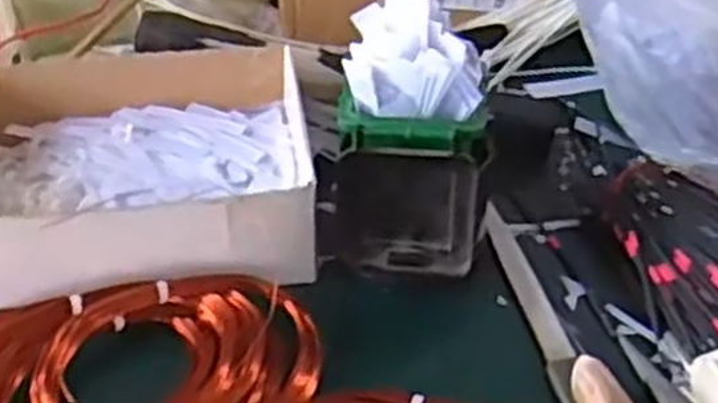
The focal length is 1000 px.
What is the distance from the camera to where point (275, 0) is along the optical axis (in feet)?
2.821

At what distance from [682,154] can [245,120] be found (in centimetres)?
30.6

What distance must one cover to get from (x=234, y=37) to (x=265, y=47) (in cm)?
3.1

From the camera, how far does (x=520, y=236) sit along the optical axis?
69.1cm

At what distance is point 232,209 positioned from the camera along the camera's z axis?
603 mm

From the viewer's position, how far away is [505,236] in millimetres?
686

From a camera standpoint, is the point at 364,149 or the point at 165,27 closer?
the point at 364,149

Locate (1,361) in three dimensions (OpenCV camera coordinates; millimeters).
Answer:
(-202, 90, 564)

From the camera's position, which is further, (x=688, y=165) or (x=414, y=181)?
(x=688, y=165)

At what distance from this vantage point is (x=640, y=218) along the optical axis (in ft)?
2.157

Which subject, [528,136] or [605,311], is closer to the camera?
[605,311]

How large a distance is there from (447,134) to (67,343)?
0.242 meters

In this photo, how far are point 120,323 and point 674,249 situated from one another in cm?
34.6

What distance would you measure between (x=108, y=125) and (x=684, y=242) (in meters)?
0.400

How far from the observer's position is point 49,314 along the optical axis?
23.29 inches

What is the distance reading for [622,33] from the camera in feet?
2.127

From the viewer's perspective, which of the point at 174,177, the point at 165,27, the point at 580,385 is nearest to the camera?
the point at 580,385

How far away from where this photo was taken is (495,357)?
63.4 centimetres

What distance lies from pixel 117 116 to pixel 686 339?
1.357 ft

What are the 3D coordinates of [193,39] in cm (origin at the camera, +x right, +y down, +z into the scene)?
(-12.6, -12.4, 75.2)

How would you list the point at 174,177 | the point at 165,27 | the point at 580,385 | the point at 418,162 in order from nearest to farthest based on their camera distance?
the point at 580,385, the point at 418,162, the point at 174,177, the point at 165,27

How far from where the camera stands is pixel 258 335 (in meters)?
0.581

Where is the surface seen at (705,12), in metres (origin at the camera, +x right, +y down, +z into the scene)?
(0.210, -0.115, 0.612)
